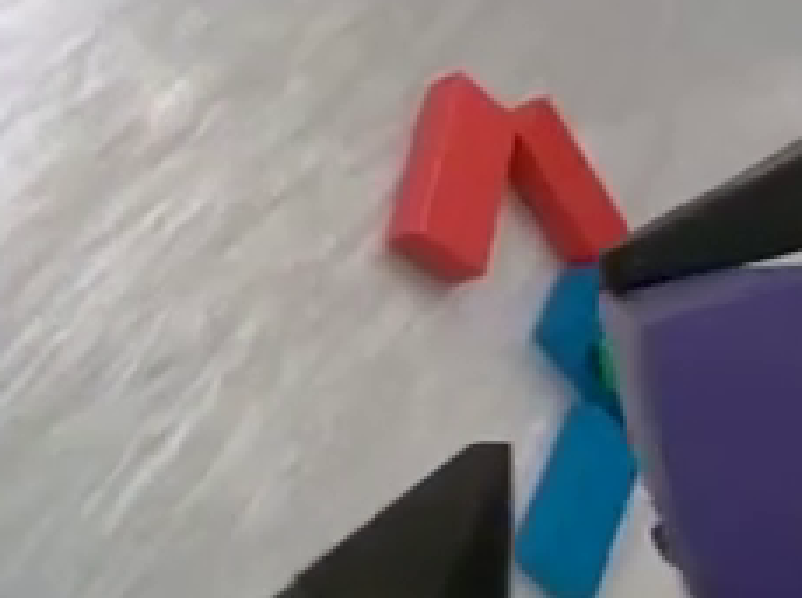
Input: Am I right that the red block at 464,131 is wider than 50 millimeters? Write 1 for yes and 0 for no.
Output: 0
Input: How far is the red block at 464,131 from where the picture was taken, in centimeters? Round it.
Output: Around 36 centimeters.
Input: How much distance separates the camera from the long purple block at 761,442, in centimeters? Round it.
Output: That's 8 centimeters.
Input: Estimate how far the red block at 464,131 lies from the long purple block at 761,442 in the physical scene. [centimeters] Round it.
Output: Approximately 29 centimeters.
